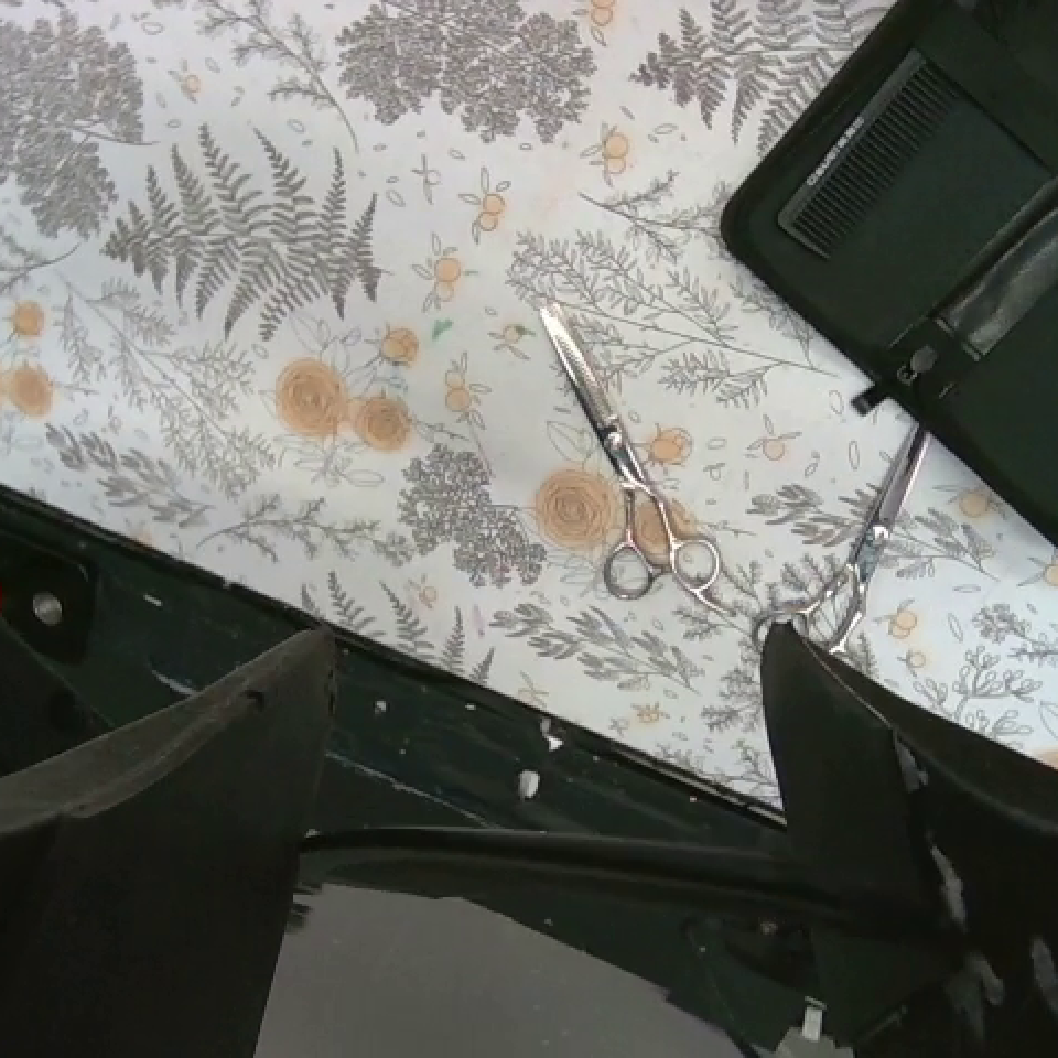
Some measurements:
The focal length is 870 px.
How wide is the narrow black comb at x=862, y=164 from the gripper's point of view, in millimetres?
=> 27 mm.
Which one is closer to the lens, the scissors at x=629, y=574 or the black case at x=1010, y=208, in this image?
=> The black case.
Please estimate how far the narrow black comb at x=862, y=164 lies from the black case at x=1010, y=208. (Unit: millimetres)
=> 60 mm.
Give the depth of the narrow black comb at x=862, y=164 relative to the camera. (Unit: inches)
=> 13.5 in.
